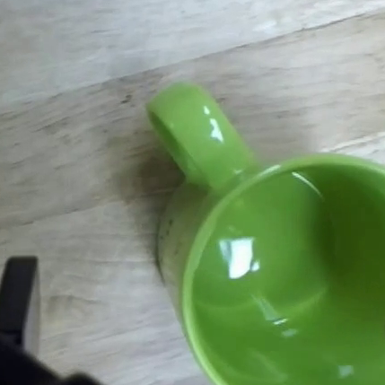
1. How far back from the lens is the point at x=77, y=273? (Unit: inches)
11.5 inches
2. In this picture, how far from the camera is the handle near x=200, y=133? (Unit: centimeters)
21.7 centimeters
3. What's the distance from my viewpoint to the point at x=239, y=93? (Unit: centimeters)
29.3 centimeters
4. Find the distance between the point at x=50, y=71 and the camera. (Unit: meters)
0.280 meters
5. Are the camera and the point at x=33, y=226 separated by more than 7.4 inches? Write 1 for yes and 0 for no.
1
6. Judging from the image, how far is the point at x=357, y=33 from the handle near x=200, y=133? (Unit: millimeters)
115 millimeters
